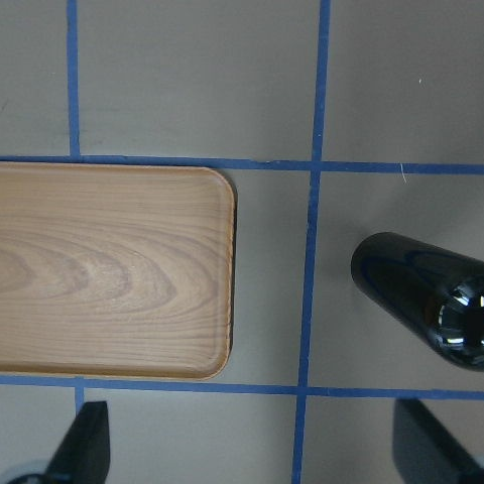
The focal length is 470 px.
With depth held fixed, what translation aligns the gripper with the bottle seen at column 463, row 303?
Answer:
Translate 5.7 inches right and 0.3 inches up.
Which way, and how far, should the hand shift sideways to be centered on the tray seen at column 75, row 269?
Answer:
Best guess: 6.1 inches left.
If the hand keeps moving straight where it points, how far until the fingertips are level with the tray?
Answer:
Close to 13.0 inches.
